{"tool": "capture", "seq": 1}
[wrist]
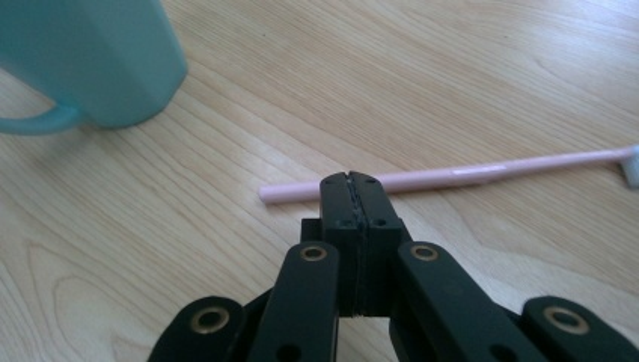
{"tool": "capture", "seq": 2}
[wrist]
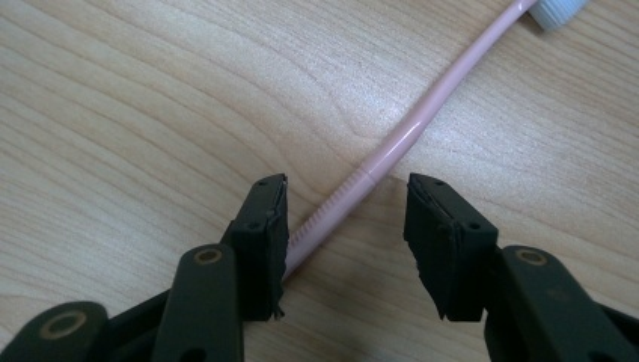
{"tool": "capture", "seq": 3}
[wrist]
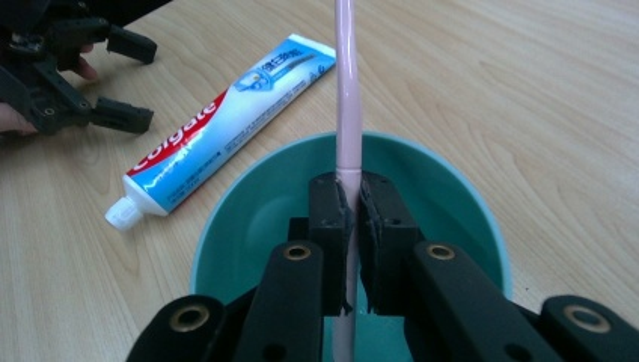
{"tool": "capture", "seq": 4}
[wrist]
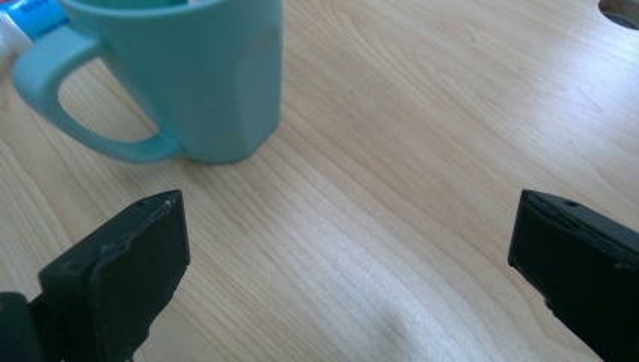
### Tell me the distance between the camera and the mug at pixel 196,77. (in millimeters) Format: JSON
{"value_mm": 135}

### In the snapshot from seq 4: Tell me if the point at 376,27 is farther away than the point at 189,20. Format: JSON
{"value": true}

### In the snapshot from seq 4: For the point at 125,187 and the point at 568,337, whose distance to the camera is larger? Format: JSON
{"value": "point at 125,187"}

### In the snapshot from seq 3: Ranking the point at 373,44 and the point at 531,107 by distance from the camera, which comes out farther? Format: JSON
{"value": "point at 373,44"}

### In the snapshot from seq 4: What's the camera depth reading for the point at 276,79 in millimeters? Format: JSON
{"value_mm": 178}

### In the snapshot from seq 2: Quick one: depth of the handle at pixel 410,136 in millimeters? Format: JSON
{"value_mm": 115}

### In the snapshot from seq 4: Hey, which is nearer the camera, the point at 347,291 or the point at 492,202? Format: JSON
{"value": "point at 347,291"}

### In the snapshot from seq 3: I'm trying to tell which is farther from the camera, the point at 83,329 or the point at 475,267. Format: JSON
{"value": "point at 83,329"}

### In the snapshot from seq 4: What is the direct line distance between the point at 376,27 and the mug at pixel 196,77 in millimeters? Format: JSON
{"value_mm": 178}

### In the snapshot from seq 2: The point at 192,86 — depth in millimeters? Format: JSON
{"value_mm": 119}

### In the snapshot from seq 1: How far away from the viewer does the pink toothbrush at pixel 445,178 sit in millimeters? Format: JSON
{"value_mm": 150}

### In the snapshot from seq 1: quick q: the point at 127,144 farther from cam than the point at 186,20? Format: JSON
{"value": false}

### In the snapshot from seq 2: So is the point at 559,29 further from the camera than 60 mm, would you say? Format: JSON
{"value": true}

